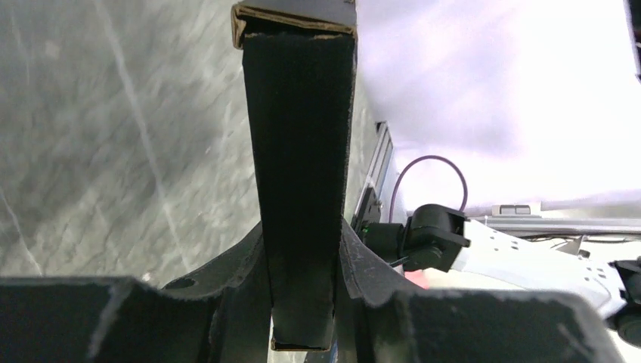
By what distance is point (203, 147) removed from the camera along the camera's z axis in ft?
0.800

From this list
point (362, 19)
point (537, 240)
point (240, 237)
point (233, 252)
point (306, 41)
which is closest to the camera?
point (306, 41)

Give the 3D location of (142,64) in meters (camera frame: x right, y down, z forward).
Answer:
(-0.111, -0.074, 0.202)

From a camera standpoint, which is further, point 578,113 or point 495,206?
point 495,206

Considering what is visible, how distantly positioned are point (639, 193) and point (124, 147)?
0.866 m

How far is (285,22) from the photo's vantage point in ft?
0.219

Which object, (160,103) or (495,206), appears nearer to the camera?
(160,103)

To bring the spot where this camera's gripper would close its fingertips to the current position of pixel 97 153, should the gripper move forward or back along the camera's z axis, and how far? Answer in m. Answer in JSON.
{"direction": "forward", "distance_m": 0.026}

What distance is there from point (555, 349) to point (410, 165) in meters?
0.748

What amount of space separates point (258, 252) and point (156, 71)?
171 mm

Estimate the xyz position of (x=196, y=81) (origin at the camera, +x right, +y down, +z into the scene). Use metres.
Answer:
(-0.092, -0.076, 0.241)

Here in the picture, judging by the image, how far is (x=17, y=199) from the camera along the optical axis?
0.474ft

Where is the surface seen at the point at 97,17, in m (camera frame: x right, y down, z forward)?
(-0.123, -0.092, 0.179)

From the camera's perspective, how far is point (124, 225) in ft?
0.614

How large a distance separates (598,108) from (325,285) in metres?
0.671

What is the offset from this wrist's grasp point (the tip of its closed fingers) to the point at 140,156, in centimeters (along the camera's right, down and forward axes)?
(-10.3, -3.4, 4.9)

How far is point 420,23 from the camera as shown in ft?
1.800

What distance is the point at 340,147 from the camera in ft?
0.259

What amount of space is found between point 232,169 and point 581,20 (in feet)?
1.828

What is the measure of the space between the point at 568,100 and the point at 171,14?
2.067 feet

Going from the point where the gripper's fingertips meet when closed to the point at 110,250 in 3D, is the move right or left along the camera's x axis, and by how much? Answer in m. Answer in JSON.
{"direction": "left", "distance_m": 0.110}

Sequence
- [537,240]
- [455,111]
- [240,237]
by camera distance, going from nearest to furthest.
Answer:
[240,237] < [455,111] < [537,240]

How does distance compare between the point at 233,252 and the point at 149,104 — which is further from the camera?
the point at 149,104

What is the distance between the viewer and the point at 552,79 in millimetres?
544

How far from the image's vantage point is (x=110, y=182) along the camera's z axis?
0.596 ft

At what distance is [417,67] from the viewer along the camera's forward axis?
599mm

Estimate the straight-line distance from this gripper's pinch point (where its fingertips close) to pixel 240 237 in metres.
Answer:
0.144
